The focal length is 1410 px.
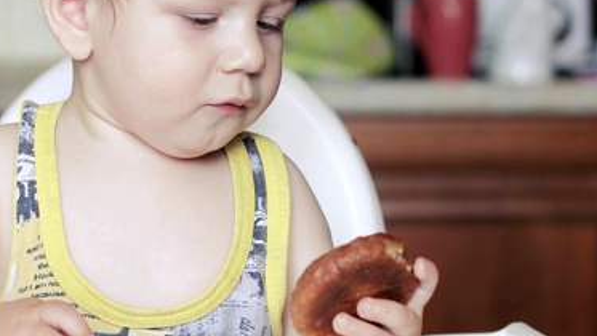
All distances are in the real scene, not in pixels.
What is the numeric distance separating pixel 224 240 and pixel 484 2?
157 cm

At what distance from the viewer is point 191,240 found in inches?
41.0

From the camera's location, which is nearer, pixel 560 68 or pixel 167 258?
pixel 167 258

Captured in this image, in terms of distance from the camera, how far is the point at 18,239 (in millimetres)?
991

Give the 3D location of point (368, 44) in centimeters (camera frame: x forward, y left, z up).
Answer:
(233, -12, 20)

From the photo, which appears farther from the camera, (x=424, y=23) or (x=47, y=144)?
(x=424, y=23)

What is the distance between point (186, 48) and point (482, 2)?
5.35 feet

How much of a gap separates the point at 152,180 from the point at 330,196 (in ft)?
0.76

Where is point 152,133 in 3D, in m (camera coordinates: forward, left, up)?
(1.03, 0.11, 0.03)

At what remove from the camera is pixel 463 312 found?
7.44 feet

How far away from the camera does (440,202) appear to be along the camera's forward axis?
7.33 feet

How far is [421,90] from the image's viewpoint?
2.16 metres

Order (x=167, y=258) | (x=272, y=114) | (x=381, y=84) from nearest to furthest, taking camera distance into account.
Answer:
(x=167, y=258) → (x=272, y=114) → (x=381, y=84)

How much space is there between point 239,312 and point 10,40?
1.66 metres

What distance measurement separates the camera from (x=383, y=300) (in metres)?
0.86

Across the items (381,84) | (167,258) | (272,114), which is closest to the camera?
(167,258)

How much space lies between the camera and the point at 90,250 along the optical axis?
1.00 m

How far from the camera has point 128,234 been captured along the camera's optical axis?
102cm

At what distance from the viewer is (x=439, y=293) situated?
2250 millimetres

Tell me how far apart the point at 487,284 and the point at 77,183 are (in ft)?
4.31

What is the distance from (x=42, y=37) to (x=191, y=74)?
1.67 m

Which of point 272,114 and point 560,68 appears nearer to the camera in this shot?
point 272,114

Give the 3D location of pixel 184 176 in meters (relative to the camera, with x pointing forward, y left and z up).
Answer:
(1.07, 0.09, -0.01)
